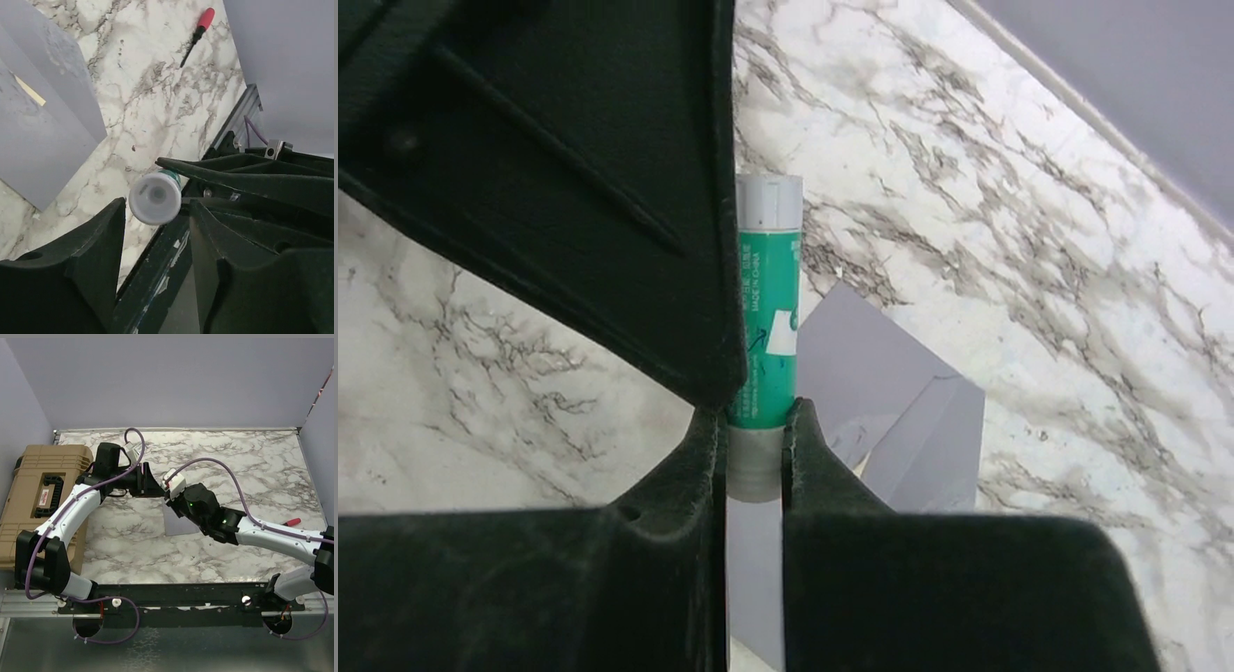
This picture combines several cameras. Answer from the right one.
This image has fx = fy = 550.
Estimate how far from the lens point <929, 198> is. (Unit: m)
It's roughly 0.438 metres from the lens.
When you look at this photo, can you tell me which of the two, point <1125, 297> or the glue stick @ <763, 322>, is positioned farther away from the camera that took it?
Point <1125, 297> is further.
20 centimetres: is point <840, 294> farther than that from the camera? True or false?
true
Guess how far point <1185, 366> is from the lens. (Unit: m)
Close to 0.438 metres.
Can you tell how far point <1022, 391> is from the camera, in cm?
39.6 centimetres from the camera.
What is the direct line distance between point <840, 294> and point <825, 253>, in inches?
Looks like 1.3 inches.
